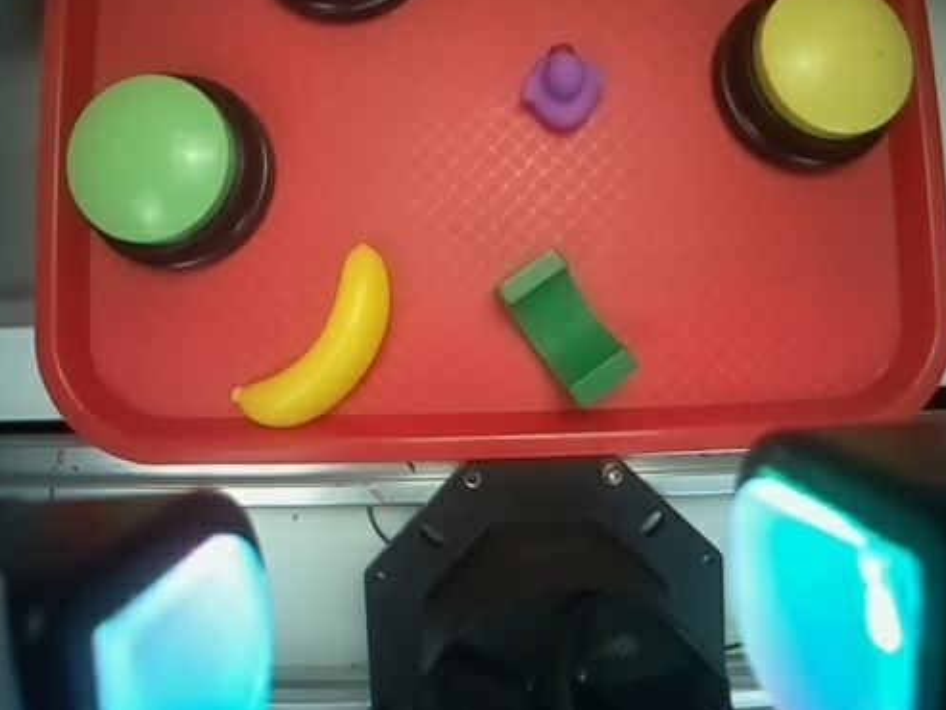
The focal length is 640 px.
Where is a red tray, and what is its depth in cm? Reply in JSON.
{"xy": [480, 390], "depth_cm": 28.3}
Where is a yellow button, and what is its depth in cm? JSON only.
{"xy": [831, 58], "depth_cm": 25.6}
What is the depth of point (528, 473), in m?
0.266
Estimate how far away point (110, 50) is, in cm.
28.3
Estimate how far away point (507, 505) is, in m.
0.263
